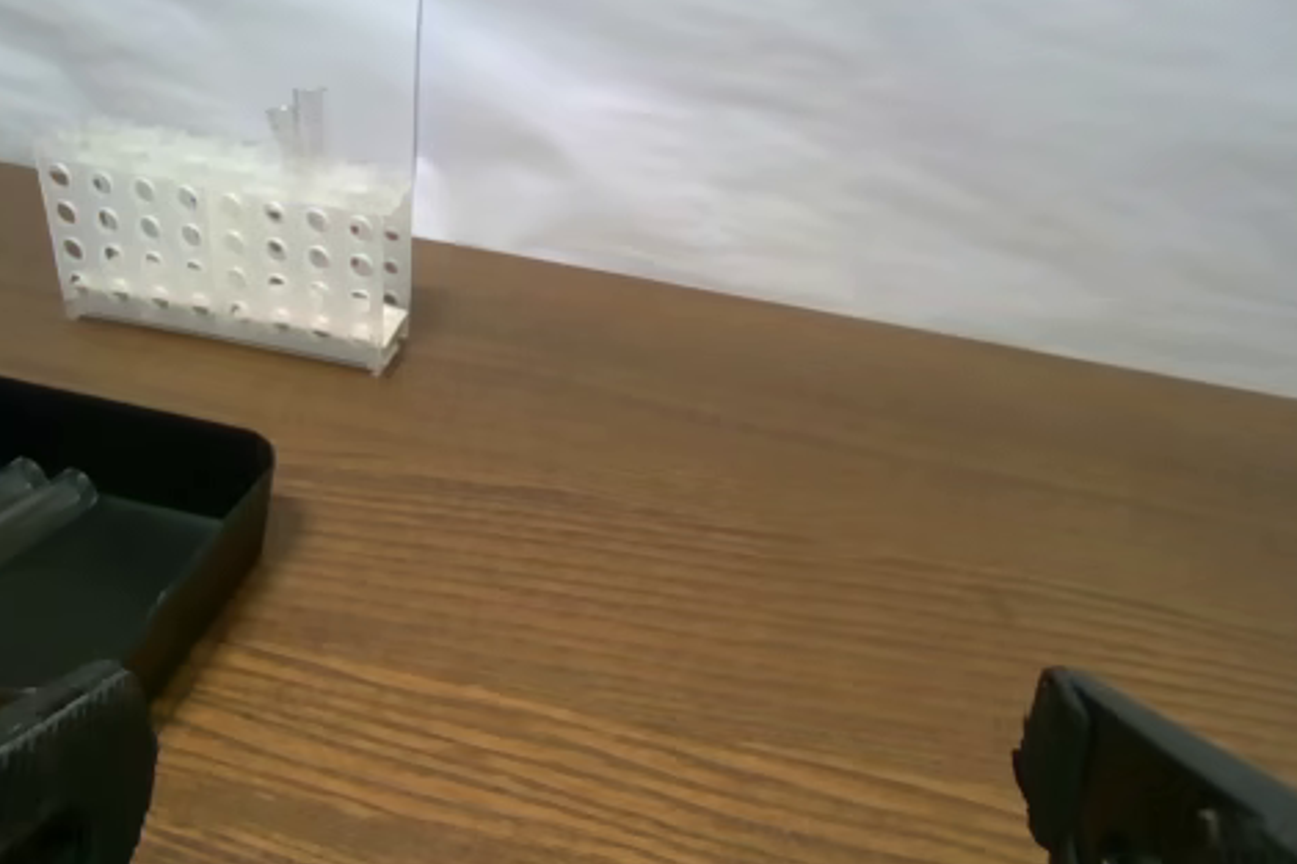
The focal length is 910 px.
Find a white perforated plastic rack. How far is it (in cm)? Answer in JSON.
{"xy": [230, 241], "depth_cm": 46.4}
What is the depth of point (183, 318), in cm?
48.9
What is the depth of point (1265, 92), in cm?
52.3
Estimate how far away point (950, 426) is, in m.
0.523
